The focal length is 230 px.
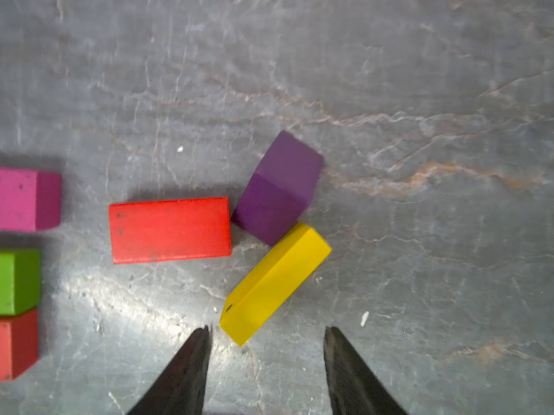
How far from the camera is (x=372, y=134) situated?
141 mm

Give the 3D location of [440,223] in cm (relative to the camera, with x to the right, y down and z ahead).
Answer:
(10.0, 0.9, 14.7)

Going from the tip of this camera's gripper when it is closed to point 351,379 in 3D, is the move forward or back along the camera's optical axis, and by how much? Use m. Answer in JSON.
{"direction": "back", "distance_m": 0.024}

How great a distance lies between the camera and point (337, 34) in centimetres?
13.6

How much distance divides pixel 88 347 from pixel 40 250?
0.057m

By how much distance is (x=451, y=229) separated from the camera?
5.83 inches

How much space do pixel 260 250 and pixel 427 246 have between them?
102mm

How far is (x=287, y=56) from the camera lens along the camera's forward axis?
13.4 cm

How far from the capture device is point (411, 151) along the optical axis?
0.143 m

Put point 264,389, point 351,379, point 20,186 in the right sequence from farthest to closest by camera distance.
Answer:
point 264,389
point 20,186
point 351,379

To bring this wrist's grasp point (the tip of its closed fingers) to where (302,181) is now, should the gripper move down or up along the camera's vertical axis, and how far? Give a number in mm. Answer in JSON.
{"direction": "up", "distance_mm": 62}

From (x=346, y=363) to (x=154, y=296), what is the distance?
0.352ft

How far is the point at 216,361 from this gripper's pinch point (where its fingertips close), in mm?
62

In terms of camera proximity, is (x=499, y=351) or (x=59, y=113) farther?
(x=499, y=351)

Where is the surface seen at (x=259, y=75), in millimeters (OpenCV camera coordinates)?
(-10, -70, 132)

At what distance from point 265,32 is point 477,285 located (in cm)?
19.2

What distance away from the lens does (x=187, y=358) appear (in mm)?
74

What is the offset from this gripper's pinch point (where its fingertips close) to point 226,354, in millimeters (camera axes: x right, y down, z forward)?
(-26, 31, 41)

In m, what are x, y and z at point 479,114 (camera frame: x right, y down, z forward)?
(0.123, -0.053, 0.147)

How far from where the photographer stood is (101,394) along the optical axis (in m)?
0.129

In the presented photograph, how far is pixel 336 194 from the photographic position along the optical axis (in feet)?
0.458

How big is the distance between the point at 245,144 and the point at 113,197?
7.9 cm

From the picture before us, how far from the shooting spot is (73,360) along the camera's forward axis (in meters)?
0.127

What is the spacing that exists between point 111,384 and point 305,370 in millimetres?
113

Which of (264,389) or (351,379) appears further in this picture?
(264,389)

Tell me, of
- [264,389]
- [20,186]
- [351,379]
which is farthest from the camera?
[264,389]
